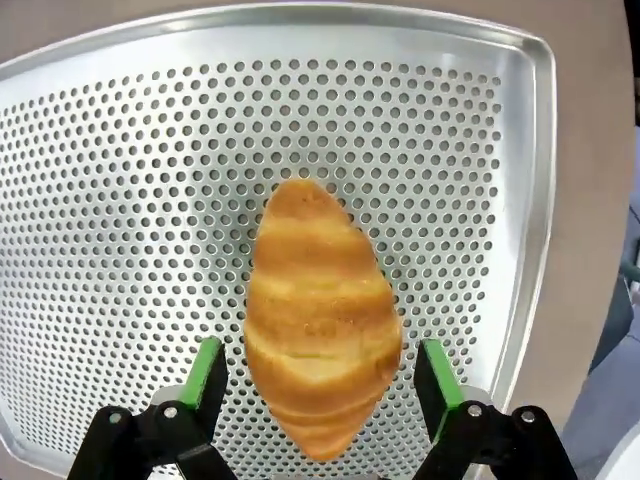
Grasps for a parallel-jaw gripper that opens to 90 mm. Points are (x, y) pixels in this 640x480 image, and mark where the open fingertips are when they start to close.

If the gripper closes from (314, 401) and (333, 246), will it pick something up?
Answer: No

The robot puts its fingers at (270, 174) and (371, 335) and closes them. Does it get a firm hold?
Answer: No

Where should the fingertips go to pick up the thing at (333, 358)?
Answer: [[224, 339], [416, 342]]

